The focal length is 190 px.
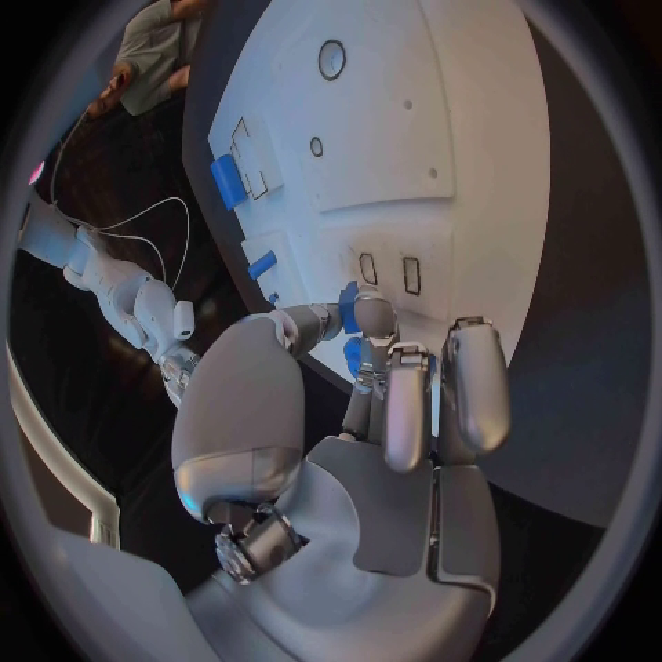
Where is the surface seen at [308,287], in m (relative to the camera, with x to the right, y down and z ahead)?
(-0.032, -0.046, 0.241)

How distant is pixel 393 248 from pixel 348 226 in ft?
0.142

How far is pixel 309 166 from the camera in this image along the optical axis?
0.125 metres

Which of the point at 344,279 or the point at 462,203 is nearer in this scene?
the point at 462,203

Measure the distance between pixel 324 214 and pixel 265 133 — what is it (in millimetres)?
93

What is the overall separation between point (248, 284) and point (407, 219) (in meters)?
0.432

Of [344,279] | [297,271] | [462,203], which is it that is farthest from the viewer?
[297,271]

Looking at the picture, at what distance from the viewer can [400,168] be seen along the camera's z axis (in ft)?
0.280

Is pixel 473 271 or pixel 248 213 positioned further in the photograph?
pixel 248 213

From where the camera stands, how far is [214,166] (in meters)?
0.179

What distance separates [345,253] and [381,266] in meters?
0.035

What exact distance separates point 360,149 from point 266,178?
0.104 meters

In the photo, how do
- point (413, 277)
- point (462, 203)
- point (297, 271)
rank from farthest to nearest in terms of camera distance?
point (297, 271) > point (413, 277) > point (462, 203)

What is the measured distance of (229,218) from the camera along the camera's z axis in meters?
0.312

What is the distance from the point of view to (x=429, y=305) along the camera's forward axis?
0.398ft

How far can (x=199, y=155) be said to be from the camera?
26.5 cm

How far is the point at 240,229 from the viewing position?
30.0 centimetres

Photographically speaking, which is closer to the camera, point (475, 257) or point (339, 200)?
point (475, 257)

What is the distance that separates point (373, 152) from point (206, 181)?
412 millimetres

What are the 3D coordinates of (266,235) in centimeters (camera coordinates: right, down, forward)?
(-8.8, -10.2, 22.9)

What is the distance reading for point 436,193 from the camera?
0.262ft

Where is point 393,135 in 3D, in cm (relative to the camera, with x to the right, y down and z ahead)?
(3.3, -8.4, 7.7)

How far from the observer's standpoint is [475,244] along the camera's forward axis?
83 mm
